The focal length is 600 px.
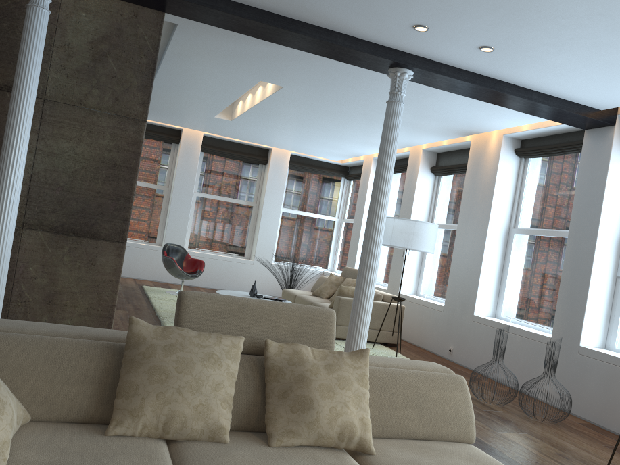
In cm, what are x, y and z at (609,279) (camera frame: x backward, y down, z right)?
(-601, 47, 301)

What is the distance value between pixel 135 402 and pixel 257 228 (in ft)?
32.7

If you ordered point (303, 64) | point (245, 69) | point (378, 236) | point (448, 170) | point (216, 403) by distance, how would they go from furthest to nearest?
point (448, 170) → point (245, 69) → point (303, 64) → point (378, 236) → point (216, 403)

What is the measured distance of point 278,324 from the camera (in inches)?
113

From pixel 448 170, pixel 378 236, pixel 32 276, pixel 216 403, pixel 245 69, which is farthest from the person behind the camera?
pixel 448 170

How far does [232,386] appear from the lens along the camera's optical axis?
8.41 ft

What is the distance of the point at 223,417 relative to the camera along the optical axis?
8.13 ft

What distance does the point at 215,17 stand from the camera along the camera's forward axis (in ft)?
15.7

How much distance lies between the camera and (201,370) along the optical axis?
2.48 metres

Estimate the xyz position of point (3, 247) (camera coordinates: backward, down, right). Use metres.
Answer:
(-4.31, 0.11, -2.20)

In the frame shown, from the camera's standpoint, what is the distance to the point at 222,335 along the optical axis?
2.66 m

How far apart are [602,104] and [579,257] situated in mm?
1535

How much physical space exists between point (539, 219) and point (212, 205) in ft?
22.5

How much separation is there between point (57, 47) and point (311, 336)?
3.25 metres

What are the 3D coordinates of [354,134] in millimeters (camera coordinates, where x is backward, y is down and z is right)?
(-9283, -1511, 690)

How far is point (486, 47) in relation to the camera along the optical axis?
15.4ft

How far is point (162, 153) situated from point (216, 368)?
32.5 feet

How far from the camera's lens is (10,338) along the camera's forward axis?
2.43 m

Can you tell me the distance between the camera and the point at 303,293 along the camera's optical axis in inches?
388

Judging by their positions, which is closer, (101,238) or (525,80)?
(101,238)

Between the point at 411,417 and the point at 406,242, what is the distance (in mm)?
4531

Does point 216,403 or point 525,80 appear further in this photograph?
point 525,80
